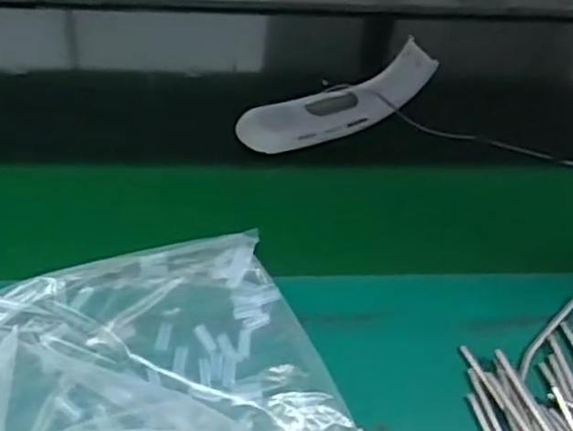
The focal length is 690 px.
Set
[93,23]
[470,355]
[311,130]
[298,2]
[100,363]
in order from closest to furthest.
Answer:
1. [100,363]
2. [470,355]
3. [311,130]
4. [298,2]
5. [93,23]

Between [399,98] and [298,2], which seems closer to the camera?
[399,98]

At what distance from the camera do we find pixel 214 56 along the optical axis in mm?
1909

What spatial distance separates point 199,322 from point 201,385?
52 millimetres

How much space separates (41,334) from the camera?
1.500ft

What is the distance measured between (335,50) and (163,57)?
0.47 metres

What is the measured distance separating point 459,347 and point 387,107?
267 millimetres

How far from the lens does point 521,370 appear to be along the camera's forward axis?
19.56 inches

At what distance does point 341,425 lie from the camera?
43.3 cm

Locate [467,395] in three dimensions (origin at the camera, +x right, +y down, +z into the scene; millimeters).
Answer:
(125, 125, 481)

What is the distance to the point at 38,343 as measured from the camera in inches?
17.73

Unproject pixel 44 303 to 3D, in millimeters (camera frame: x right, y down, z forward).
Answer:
(-170, 62, 476)

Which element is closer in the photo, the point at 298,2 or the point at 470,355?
the point at 470,355

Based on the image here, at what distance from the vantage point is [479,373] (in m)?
0.49

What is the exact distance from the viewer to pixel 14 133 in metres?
1.36

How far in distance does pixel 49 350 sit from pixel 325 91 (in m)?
0.38

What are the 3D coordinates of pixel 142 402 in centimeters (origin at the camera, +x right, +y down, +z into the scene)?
(-9.3, 12.0, 43.8)

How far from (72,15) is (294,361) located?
1.52 meters

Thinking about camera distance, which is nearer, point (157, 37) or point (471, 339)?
point (471, 339)

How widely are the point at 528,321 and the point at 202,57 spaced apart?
152.8 cm

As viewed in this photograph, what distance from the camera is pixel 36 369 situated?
1.436 ft

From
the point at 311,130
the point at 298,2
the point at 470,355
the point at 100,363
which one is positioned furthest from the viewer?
the point at 298,2

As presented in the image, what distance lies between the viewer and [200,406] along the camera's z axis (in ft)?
1.43
